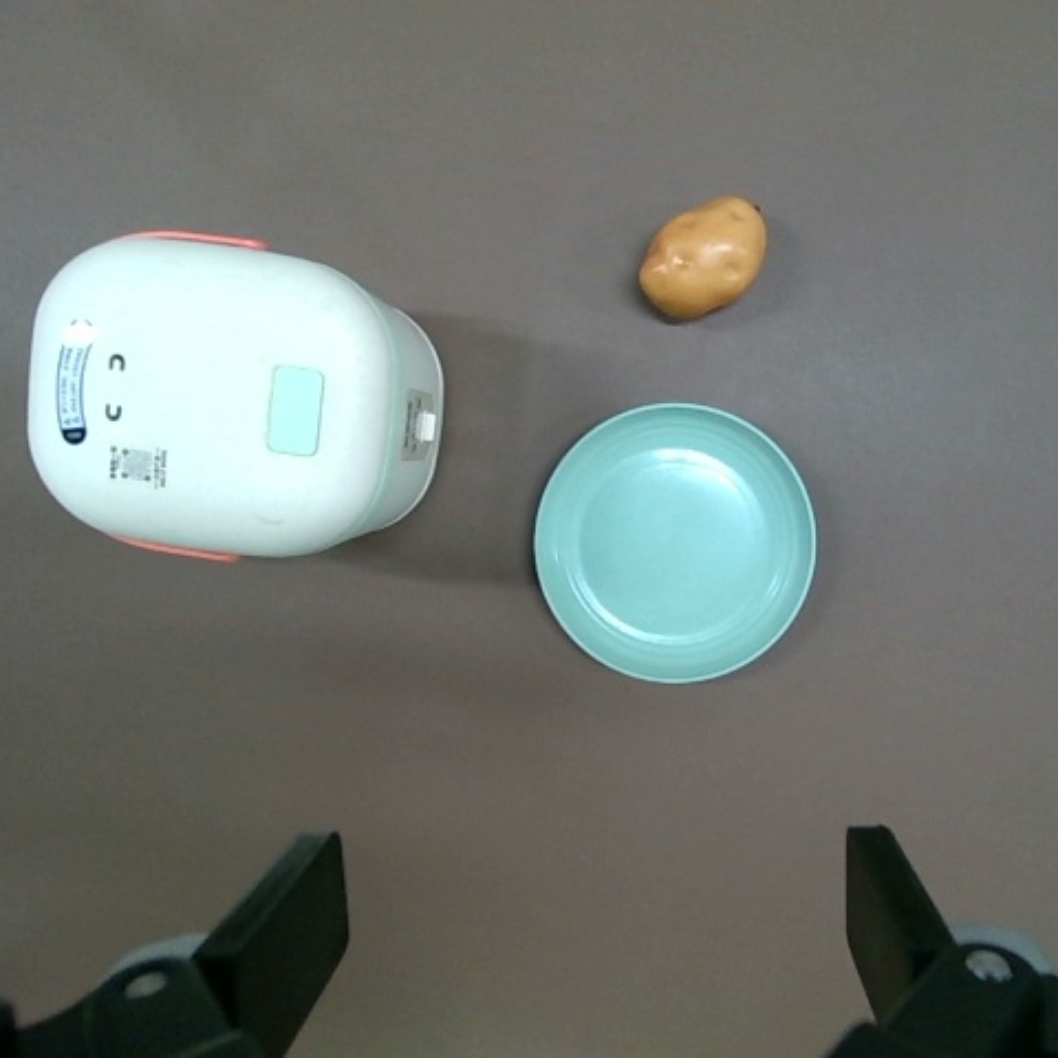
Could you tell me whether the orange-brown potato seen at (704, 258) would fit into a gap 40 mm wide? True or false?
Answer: False.
